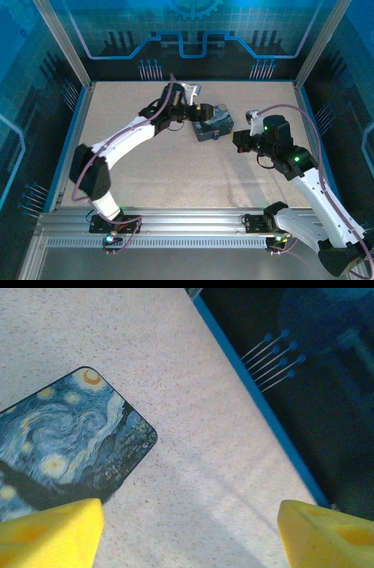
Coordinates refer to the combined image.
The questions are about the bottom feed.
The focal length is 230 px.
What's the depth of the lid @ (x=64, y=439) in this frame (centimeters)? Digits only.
22.9
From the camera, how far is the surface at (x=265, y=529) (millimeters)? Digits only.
444
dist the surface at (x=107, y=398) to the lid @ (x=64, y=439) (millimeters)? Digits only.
71
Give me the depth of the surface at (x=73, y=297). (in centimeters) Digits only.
39.5
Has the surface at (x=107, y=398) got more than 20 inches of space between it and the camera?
no
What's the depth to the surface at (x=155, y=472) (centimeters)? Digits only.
35.7
